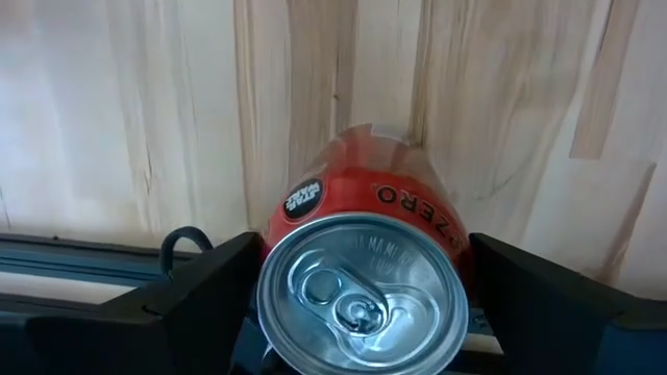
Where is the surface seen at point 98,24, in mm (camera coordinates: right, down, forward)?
(-135, -95, 190)

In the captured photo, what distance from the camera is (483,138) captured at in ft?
0.60

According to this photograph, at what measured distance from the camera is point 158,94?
0.20 meters

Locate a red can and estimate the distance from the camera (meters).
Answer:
(363, 273), 0.077 meters

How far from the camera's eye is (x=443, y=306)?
77mm

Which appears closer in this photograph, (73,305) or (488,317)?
(488,317)

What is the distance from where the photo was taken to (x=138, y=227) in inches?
9.10

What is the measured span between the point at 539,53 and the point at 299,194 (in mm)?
155

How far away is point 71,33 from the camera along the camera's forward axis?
7.63 inches

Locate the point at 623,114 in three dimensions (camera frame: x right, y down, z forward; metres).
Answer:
(0.149, -0.039, 0.172)

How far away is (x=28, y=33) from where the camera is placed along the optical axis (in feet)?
0.65

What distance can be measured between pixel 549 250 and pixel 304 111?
0.17 m

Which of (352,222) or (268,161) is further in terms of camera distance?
(268,161)

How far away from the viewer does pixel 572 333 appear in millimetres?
65

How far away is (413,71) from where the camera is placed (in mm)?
178

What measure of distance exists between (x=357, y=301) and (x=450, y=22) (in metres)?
0.15

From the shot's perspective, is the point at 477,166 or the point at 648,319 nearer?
the point at 648,319

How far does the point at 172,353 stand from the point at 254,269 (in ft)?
0.14
